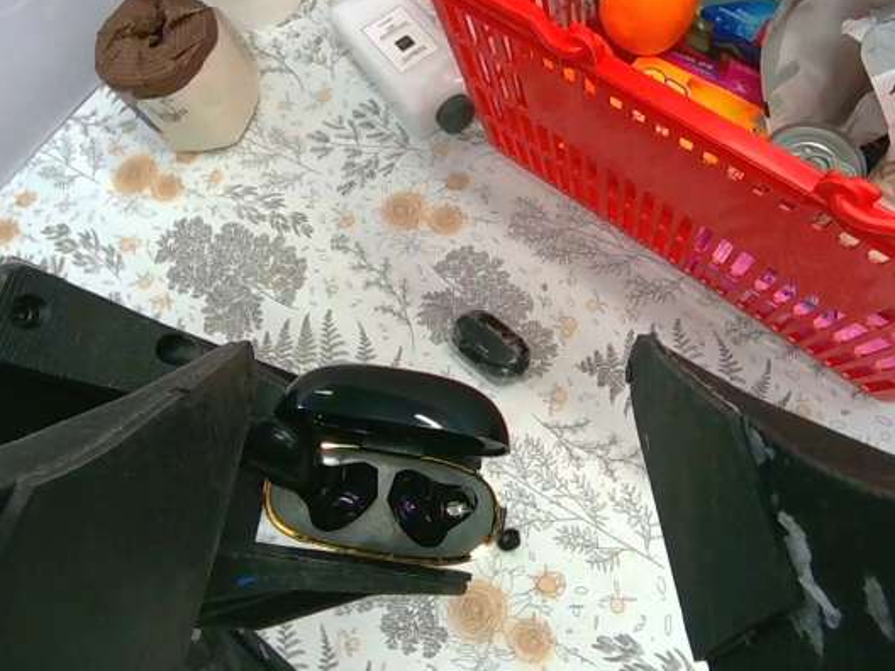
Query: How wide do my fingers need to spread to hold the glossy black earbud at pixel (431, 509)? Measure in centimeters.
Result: 1.7 centimeters.
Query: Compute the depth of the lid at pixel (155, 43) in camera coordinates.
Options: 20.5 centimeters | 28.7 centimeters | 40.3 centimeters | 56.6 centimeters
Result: 56.6 centimeters
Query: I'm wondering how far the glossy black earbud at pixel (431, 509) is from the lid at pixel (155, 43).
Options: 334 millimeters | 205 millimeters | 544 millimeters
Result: 544 millimeters
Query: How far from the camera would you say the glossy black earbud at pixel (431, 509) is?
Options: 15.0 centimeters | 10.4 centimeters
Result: 15.0 centimeters
